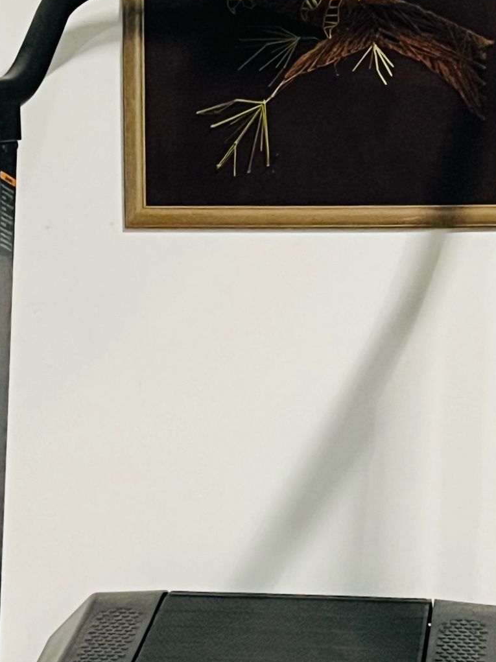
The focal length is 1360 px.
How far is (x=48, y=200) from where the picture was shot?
2726 mm

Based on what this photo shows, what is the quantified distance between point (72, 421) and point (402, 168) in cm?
82

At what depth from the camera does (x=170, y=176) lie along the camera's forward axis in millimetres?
2664

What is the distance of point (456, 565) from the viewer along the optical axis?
2628 mm

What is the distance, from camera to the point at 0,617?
8.86 ft

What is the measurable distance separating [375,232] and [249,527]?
0.63 meters

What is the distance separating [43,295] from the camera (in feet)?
8.95

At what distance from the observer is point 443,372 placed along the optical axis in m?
2.62

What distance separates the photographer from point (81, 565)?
2.73 metres

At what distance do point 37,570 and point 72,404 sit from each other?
34cm

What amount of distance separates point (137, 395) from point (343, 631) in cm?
64

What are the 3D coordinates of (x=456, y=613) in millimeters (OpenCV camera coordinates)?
(373, 504, 2441)

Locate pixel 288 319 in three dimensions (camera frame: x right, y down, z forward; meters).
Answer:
(0.08, -0.02, 2.66)

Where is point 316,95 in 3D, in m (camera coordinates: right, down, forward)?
(0.13, -0.45, 2.62)

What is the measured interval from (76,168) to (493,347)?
889mm

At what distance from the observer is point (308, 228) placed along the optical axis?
263 cm

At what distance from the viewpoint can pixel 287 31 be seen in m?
2.61

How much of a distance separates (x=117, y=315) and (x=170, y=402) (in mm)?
203
